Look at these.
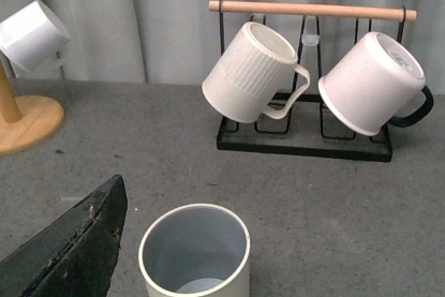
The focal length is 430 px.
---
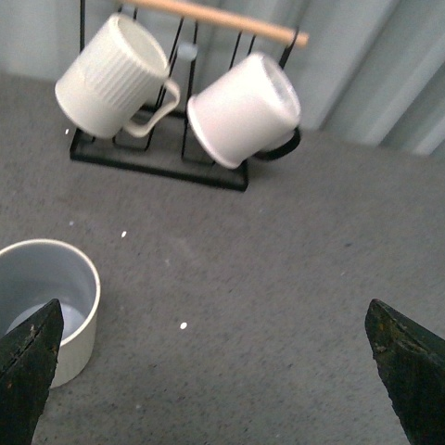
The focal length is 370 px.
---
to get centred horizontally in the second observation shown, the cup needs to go right.
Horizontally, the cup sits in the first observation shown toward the right.
